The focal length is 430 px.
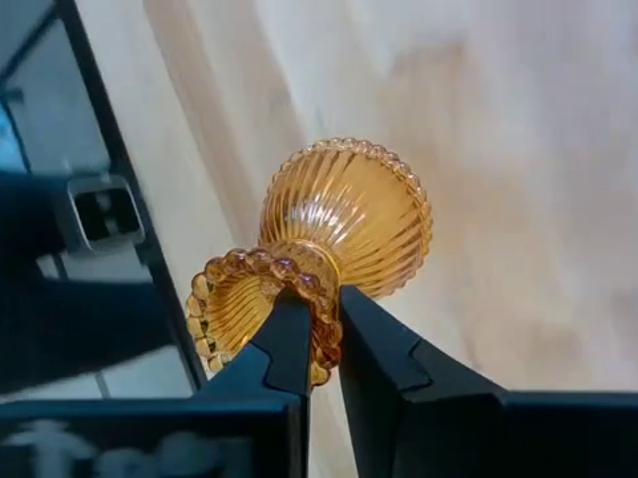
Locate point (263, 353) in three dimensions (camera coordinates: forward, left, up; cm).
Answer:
(6.9, 0.9, -1.9)

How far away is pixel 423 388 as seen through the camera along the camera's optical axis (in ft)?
0.20

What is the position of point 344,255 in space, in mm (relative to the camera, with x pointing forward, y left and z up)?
(127, -7, -5)

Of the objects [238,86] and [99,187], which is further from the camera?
[99,187]

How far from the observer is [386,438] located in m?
0.07

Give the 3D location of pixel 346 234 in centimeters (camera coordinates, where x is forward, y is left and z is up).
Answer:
(12.8, -0.8, 0.1)

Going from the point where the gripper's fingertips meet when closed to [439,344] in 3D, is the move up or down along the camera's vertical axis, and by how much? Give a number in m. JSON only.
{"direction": "down", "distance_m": 0.035}

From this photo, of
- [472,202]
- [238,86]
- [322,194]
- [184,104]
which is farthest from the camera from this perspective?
[184,104]

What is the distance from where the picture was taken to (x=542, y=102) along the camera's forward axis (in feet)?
0.59

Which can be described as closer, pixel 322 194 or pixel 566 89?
pixel 322 194

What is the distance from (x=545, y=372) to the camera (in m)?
0.20

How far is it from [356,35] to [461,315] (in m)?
0.15

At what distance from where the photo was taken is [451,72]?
19.6 cm

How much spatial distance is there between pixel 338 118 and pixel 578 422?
205 mm

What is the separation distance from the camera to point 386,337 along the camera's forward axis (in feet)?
0.26

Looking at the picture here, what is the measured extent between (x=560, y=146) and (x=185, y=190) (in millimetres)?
217

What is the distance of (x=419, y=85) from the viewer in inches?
8.02

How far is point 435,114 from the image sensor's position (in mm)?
202

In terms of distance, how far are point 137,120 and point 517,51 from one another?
241 millimetres

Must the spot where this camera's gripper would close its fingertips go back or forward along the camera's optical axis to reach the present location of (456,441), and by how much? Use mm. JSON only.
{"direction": "back", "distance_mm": 62}

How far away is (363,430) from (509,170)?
14.9cm

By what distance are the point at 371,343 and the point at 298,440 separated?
0.141 ft

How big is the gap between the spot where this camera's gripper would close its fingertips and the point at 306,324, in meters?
0.03

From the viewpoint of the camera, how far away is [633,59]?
16.5 centimetres

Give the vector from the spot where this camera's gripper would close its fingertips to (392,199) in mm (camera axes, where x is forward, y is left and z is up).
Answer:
(30, -20, 31)

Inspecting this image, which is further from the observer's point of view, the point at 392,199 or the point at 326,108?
the point at 326,108

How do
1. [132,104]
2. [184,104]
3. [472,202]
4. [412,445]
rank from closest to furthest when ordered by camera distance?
[412,445] < [472,202] < [184,104] < [132,104]
